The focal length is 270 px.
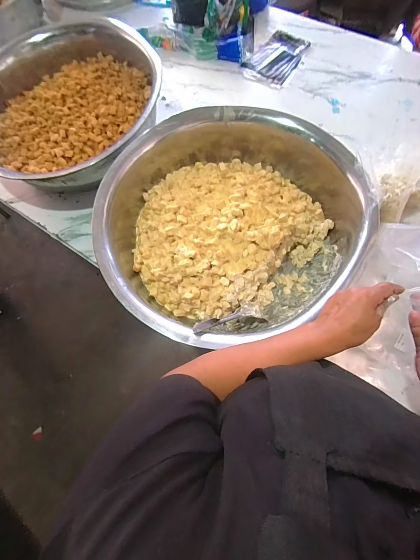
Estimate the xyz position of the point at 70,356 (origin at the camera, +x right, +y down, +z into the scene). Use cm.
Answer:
(-70.6, 38.7, 138.3)

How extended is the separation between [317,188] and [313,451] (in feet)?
2.186

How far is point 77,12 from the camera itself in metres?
1.132

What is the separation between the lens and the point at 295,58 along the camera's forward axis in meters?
0.962

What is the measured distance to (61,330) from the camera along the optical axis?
4.758 feet

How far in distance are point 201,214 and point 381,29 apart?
1.856m

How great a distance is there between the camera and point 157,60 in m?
0.716

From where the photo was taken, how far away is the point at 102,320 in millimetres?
1481

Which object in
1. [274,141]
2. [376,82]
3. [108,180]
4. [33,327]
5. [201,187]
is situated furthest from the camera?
[33,327]

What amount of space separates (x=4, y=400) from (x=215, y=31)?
1.782 meters

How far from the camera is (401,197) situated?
0.633 meters

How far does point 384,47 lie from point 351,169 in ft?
2.539

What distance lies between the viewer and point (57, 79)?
82.5 cm

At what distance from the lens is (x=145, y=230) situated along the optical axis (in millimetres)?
633

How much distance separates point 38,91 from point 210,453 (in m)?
1.066

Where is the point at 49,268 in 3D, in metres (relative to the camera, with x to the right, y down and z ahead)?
(-0.922, -0.068, 1.577)

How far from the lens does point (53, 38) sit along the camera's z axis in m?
0.741

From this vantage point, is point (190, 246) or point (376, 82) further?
point (376, 82)

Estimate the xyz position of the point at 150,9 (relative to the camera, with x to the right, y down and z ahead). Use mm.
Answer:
(-253, -1139, 1157)

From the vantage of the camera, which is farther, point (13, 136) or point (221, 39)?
point (221, 39)

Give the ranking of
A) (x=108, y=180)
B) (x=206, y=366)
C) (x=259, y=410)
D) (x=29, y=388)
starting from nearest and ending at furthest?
1. (x=259, y=410)
2. (x=206, y=366)
3. (x=108, y=180)
4. (x=29, y=388)

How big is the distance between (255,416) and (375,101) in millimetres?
1070

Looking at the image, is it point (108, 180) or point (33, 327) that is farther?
point (33, 327)
